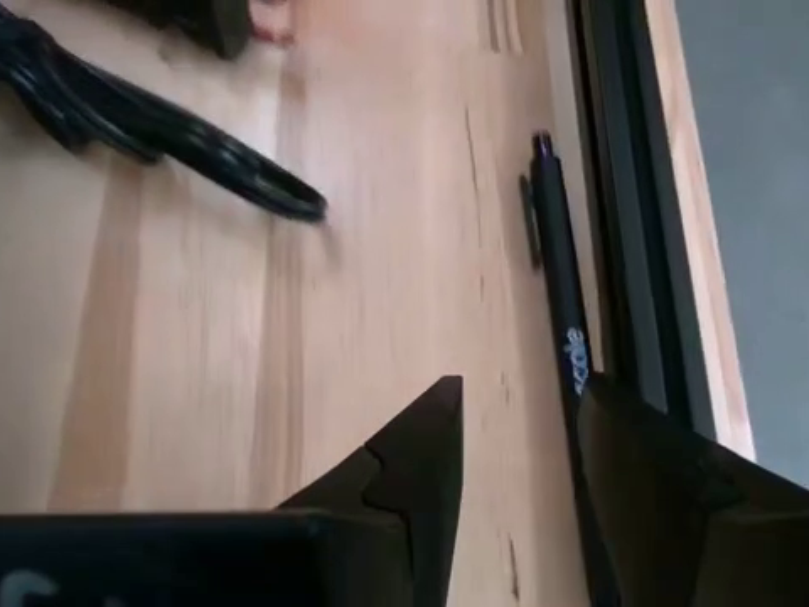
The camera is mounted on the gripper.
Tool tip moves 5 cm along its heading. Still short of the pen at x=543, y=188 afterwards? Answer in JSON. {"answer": true}
